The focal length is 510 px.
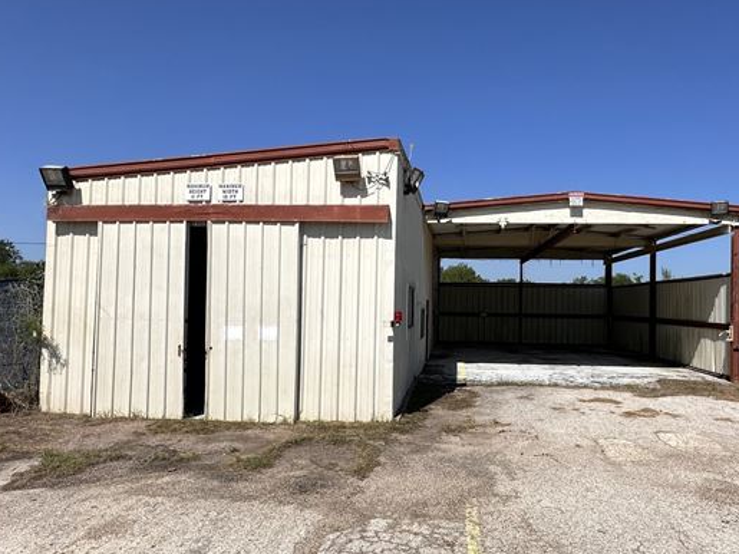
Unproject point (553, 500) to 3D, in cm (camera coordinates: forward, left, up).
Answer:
(461, -174, -210)

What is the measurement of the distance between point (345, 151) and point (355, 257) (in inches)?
62.2

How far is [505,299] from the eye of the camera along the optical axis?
2112 centimetres

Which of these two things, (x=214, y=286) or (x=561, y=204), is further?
(x=561, y=204)

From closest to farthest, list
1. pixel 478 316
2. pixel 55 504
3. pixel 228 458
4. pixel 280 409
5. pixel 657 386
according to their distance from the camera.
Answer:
pixel 55 504 → pixel 228 458 → pixel 280 409 → pixel 657 386 → pixel 478 316

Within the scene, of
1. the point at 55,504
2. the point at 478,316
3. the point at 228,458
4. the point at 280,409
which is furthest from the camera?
the point at 478,316

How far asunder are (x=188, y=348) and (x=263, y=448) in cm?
318

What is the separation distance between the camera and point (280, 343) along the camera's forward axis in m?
7.67

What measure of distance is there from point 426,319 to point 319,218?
806cm

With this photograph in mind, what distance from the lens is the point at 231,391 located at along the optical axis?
7.81m

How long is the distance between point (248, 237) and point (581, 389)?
296 inches

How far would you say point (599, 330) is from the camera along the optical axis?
787 inches

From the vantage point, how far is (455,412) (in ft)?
27.7

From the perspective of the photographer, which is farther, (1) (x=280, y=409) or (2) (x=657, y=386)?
(2) (x=657, y=386)

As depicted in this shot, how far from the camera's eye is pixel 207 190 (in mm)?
8045

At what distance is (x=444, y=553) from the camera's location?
3.62 meters

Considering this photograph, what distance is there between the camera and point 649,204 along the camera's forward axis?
11.4 m

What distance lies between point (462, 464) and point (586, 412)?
12.1 ft

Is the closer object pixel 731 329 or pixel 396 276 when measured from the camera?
pixel 396 276

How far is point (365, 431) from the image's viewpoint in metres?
7.09

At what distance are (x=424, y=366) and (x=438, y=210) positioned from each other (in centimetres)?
443

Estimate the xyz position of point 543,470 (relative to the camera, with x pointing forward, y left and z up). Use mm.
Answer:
(5463, -1946, -2146)

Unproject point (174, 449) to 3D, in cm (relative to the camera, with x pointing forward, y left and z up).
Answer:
(645, 231, -210)
